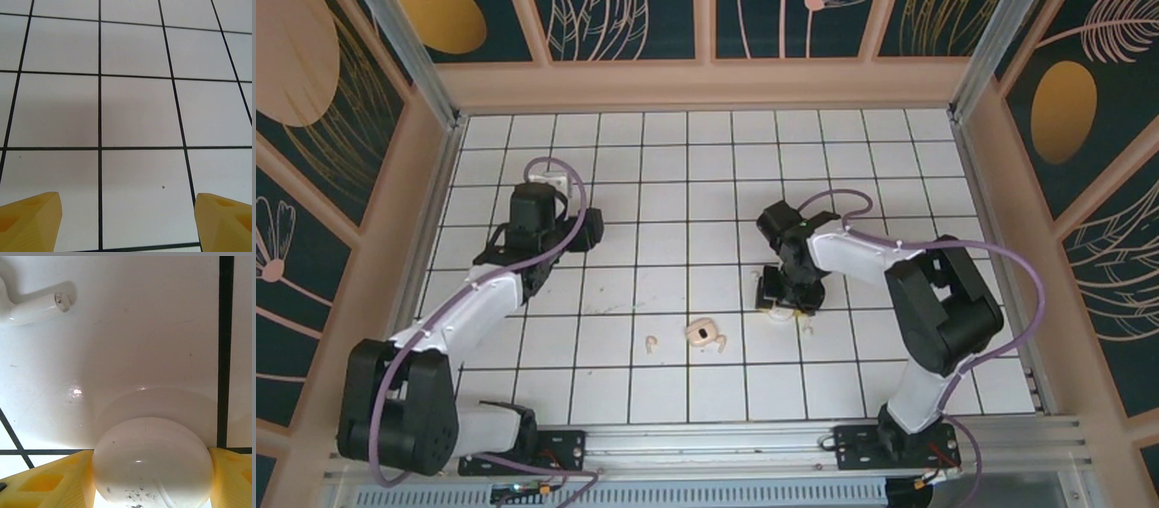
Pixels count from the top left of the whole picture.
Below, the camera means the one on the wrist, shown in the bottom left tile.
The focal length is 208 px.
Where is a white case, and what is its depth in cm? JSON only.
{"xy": [152, 450], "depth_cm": 7.5}
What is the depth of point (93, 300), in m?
0.066
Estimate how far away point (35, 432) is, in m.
0.100
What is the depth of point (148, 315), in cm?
6.6
